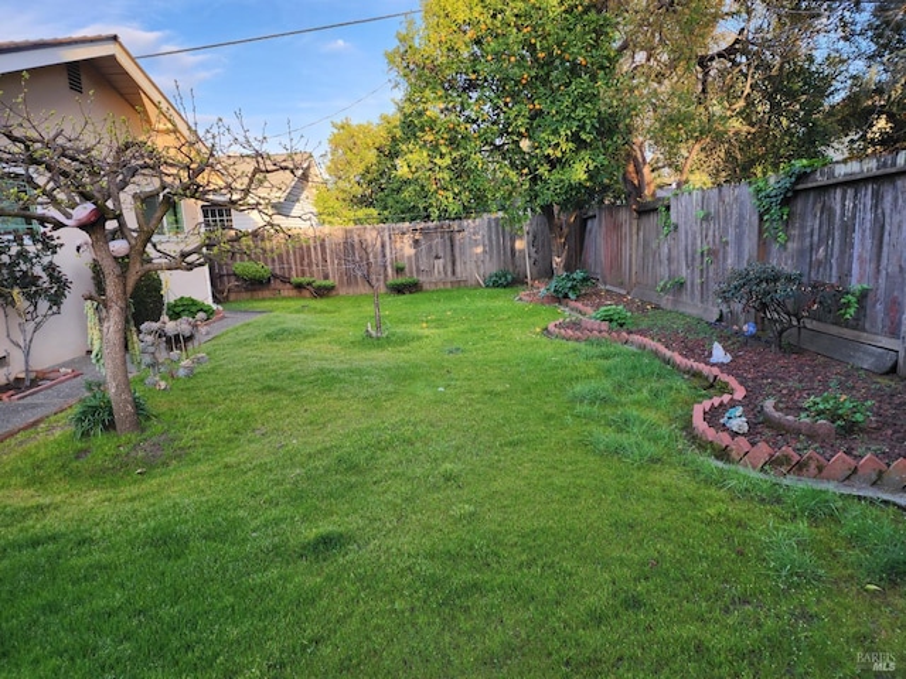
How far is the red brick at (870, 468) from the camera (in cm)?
304.1
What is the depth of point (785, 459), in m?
3.277
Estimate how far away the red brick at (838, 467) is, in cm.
310.9
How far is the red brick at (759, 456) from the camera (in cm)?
338.3
